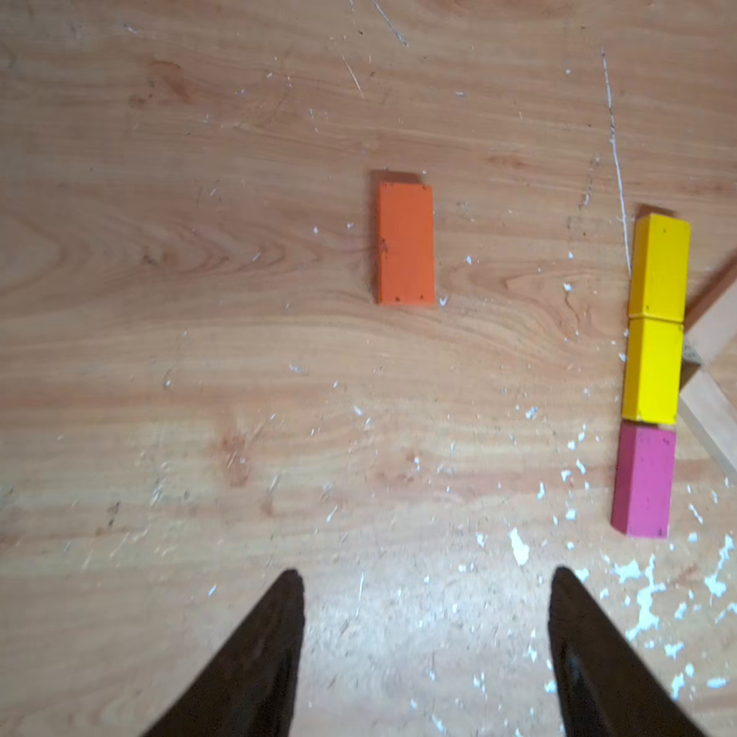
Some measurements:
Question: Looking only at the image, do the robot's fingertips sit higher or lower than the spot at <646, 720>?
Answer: Higher

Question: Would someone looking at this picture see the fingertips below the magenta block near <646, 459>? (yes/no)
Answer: Yes

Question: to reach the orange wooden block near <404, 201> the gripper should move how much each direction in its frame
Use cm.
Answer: Left: 1.1 cm, up: 5.8 cm, forward: 16.7 cm

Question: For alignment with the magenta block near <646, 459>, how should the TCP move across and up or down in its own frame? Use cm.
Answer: Right: 13.0 cm, down: 7.3 cm

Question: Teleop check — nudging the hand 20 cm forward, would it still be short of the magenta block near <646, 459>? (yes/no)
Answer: No

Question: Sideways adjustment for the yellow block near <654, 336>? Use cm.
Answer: Right: 13.8 cm

